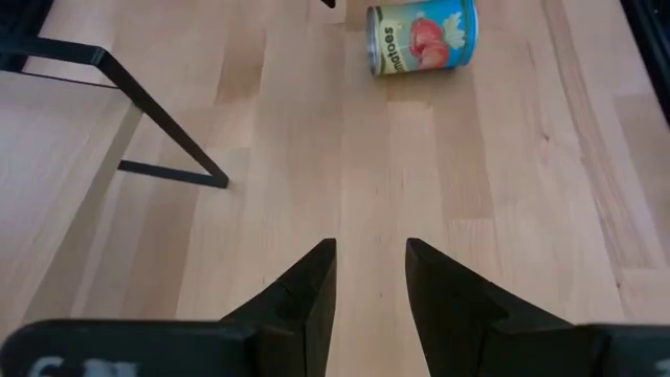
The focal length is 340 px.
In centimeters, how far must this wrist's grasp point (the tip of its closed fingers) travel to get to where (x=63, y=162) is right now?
17.7

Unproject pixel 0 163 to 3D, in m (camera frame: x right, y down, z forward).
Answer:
(-0.183, -0.015, 0.182)

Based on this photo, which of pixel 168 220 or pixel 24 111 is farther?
pixel 168 220

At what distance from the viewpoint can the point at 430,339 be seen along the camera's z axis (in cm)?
8.4

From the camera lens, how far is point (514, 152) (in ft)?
1.097

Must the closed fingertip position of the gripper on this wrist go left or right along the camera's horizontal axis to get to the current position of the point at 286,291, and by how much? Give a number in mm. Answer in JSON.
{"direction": "left", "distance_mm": 21}

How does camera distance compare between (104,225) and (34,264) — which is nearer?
(34,264)

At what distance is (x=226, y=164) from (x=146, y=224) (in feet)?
0.310

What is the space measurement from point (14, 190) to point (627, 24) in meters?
0.583

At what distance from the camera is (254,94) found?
0.375 m

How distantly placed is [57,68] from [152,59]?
114 millimetres

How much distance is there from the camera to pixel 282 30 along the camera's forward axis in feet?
1.341

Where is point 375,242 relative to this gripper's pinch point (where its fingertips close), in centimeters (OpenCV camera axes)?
(2.4, 2.6, 19.8)

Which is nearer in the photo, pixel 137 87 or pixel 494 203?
pixel 137 87

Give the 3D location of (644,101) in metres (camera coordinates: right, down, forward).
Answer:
(0.320, -0.095, 0.350)

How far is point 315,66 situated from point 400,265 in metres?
0.239

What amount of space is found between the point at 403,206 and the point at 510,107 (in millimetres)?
162

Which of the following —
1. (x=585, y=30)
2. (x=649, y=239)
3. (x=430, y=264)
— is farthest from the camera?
(x=585, y=30)

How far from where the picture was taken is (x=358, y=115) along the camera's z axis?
1.176 ft

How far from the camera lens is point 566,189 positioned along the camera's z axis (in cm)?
31.8

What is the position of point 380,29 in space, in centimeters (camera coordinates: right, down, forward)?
(4.1, -15.5, 32.2)

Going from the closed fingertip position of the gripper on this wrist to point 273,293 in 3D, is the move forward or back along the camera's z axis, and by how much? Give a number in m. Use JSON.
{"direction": "back", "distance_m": 0.041}

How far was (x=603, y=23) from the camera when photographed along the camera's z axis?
0.392 meters

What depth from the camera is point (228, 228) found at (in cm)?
31.8

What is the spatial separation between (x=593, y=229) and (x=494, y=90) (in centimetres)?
16.7

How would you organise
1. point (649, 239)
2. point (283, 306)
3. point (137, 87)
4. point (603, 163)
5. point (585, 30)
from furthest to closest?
point (585, 30), point (603, 163), point (649, 239), point (137, 87), point (283, 306)

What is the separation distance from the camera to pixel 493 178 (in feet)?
1.068
